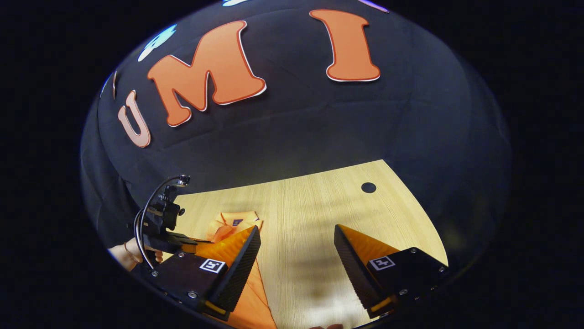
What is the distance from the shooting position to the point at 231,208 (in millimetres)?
524

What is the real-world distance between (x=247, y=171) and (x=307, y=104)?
0.355 metres

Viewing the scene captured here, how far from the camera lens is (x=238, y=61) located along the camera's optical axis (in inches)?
9.92

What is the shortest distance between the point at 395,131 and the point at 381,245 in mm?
528

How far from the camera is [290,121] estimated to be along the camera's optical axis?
0.411 m

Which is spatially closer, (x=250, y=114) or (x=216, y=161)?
(x=250, y=114)

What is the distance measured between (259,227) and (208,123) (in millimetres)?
404

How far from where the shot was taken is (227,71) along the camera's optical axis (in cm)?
26.7

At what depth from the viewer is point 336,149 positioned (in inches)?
19.68

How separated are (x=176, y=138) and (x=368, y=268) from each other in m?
0.619

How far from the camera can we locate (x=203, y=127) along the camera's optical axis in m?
0.392

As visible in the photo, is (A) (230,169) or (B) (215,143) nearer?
(B) (215,143)

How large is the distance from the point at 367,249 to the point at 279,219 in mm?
390

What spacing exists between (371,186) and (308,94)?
1.319 feet

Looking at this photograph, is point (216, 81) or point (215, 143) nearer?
point (216, 81)

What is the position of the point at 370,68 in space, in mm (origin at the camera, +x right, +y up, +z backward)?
(217, 314, -272)

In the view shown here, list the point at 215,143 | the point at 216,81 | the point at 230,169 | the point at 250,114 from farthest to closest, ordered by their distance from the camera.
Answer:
1. the point at 230,169
2. the point at 215,143
3. the point at 250,114
4. the point at 216,81

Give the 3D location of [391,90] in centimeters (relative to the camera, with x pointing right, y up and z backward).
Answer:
(31.6, 28.3, -32.3)

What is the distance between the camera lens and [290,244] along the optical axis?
1.170ft

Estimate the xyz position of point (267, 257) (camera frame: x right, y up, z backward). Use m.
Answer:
(-0.069, -0.275, -0.329)

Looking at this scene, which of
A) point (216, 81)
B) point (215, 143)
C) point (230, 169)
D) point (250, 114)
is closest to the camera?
point (216, 81)

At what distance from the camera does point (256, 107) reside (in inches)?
14.44

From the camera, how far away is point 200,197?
0.607 meters
